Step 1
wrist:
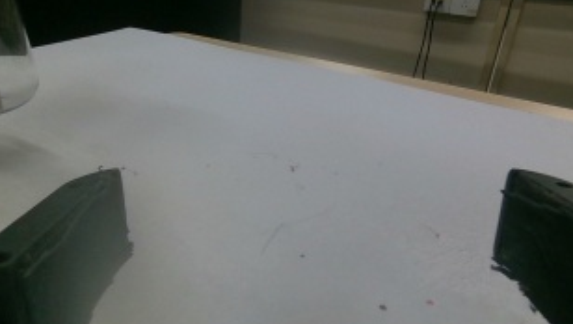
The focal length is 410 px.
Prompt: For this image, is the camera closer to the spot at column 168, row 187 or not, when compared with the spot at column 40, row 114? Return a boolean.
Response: true

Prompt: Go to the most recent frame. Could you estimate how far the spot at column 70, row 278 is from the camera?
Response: It's 0.067 m away.

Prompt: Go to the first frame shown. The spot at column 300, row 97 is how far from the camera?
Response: Depth: 0.407 m.

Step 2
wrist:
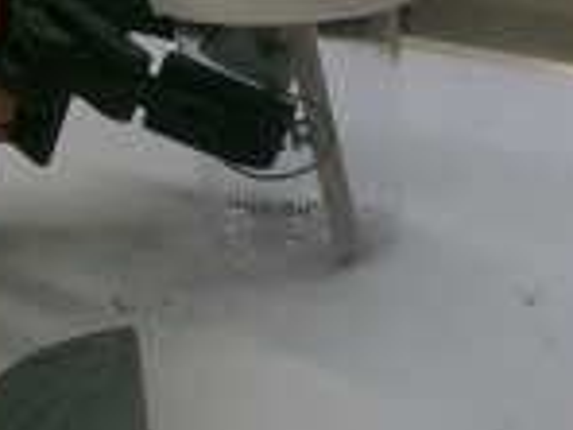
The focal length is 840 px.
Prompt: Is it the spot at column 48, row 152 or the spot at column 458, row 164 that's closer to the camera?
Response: The spot at column 48, row 152 is closer to the camera.

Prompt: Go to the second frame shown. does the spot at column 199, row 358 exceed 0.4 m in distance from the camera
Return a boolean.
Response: false

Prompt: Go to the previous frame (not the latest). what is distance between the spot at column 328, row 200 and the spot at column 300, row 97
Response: approx 0.178 m

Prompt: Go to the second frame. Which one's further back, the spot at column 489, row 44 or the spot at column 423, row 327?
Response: The spot at column 489, row 44 is more distant.

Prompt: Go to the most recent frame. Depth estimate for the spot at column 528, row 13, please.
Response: It's about 1.617 m away.

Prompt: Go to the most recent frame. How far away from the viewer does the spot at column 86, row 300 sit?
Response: It's roughly 0.290 m from the lens.

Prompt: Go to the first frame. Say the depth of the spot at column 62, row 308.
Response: The depth is 0.066 m.

